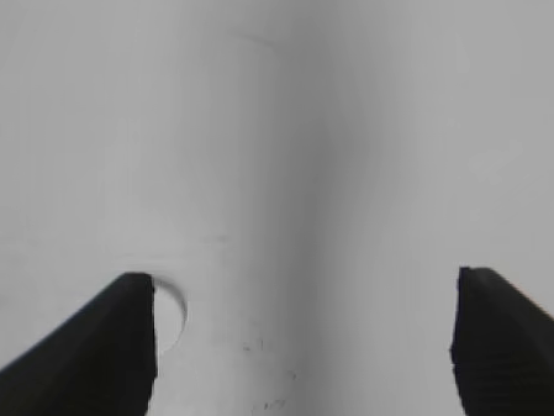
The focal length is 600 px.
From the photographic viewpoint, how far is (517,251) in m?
0.333

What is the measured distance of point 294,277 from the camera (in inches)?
12.74

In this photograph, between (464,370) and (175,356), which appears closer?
(464,370)

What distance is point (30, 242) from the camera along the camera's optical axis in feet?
1.026

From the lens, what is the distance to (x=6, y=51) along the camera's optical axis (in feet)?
1.012

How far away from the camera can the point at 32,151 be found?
31.1cm

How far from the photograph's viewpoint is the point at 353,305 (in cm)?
32.7

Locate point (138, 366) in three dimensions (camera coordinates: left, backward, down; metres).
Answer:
(0.024, -0.111, 0.028)

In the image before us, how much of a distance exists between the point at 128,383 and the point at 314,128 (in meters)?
0.231

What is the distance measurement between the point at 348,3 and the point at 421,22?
4.2cm

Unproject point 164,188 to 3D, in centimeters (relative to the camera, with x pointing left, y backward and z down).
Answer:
(5.8, -31.7, -1.0)

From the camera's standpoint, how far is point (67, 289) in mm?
315

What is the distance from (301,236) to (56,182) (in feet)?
0.417

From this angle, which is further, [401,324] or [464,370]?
[401,324]

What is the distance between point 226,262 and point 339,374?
86 mm

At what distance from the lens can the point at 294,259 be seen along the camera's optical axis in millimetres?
323

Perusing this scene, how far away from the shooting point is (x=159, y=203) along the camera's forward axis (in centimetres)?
31.7

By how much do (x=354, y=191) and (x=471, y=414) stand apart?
0.217 m

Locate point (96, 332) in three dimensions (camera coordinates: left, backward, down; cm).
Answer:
(2.7, -9.5, 1.9)

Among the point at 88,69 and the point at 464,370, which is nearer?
the point at 464,370

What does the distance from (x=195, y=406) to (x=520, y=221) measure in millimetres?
202
